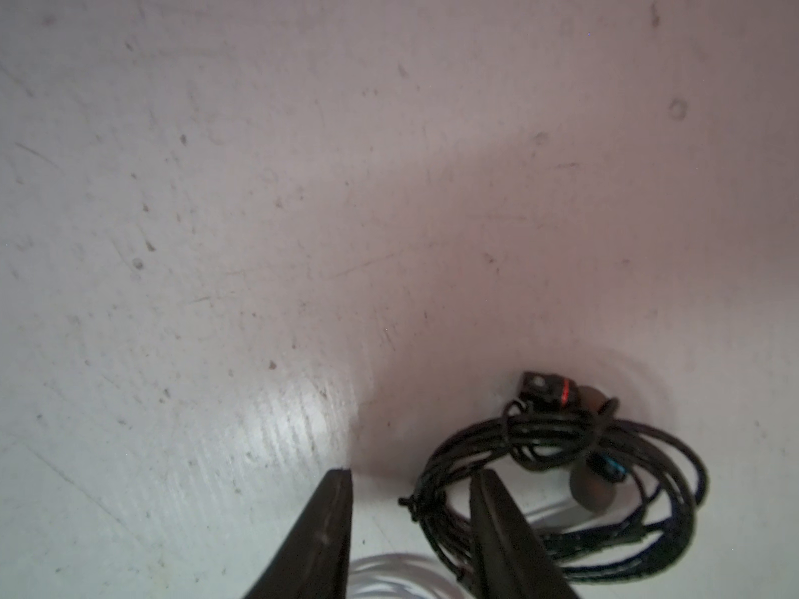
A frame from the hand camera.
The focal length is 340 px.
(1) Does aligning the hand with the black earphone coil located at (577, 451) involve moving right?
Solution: yes
